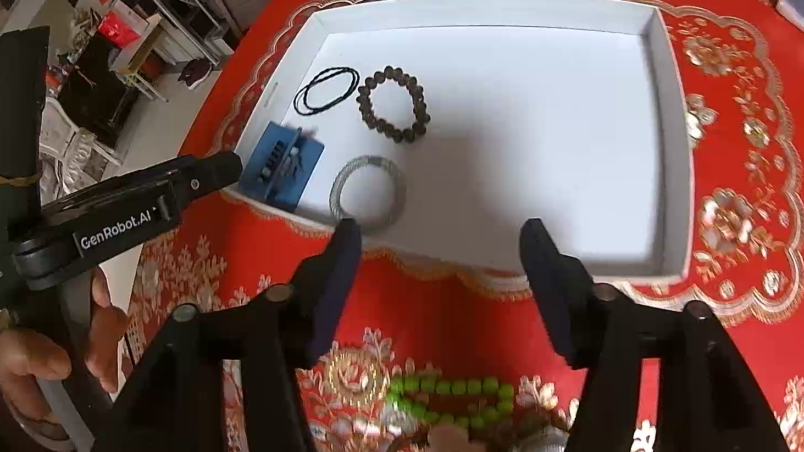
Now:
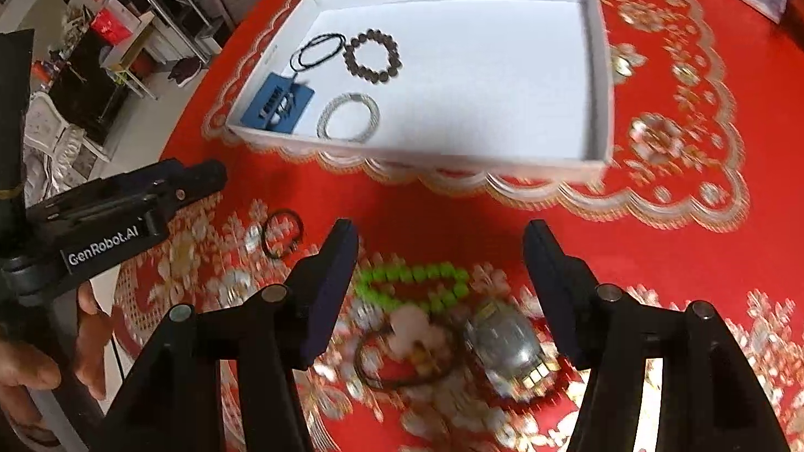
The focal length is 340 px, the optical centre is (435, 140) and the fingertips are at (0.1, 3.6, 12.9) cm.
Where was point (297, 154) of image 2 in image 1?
[307, 227]
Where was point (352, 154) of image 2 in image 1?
[374, 238]
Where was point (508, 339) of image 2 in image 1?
out of view
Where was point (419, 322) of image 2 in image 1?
[458, 437]
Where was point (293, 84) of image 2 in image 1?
[297, 137]
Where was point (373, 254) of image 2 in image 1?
[405, 360]
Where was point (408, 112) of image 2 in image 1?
[440, 188]
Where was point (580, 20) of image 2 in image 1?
[643, 60]
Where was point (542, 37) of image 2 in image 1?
[599, 81]
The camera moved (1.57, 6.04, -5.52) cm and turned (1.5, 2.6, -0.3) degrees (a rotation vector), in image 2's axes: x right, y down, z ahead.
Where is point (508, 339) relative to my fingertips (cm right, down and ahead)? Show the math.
Match in image 1: out of view, so can't triangulate
Estimated depth ≈ 16.0 cm
Right of the camera ≈ 4.0 cm
Down from the camera ≈ 10.9 cm
From the fingertips = (right, down, depth) - fingertips = (4.0, 10.9, 16.0) - (0.1, 3.6, 12.9) = (3.9, 7.3, 3.1) cm
Between the fingers? no
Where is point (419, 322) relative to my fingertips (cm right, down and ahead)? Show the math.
Match in image 1: (458, 437)
Lens distortion: too large to triangulate
Estimated depth ≈ 18.5 cm
Right of the camera ≈ -1.0 cm
Down from the camera ≈ 11.1 cm
From the fingertips = (right, down, depth) - fingertips = (-1.0, 11.1, 18.5) - (0.1, 3.6, 12.9) = (-1.1, 7.5, 5.6) cm
Between the fingers? no
